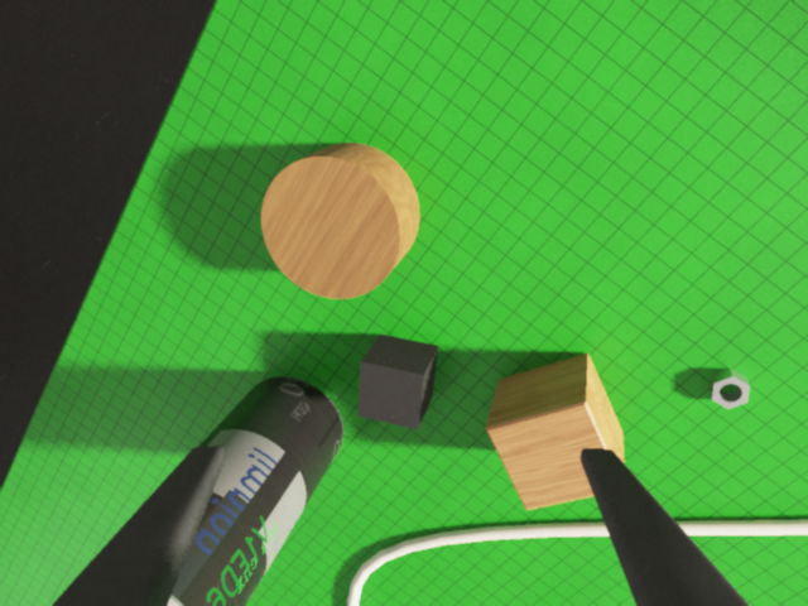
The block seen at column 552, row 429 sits 0.119 metres from the gripper's fingertips.
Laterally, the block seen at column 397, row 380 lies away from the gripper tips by 0.003 metres left.
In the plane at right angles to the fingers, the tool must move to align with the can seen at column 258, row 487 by 0.056 metres left and 0.077 metres down.
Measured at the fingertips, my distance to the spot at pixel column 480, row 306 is 0.144 metres.
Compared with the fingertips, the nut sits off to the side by 0.131 metres right.
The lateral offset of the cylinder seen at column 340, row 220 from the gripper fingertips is 0.024 metres left.
